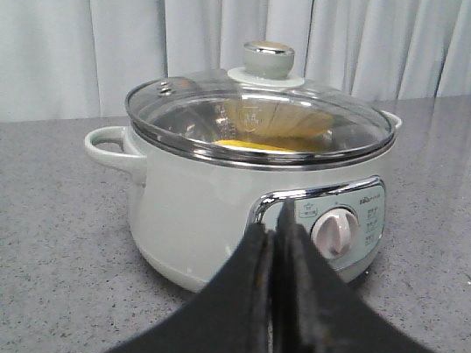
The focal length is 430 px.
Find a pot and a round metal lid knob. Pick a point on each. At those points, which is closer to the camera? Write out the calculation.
Pot: pixel (221, 175), depth ≈ 29.7 cm
Round metal lid knob: pixel (269, 60), depth ≈ 36.2 cm
Depths: 29.7 < 36.2
Closer: pot
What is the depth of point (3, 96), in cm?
69.3
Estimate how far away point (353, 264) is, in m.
0.34
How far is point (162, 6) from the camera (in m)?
0.74
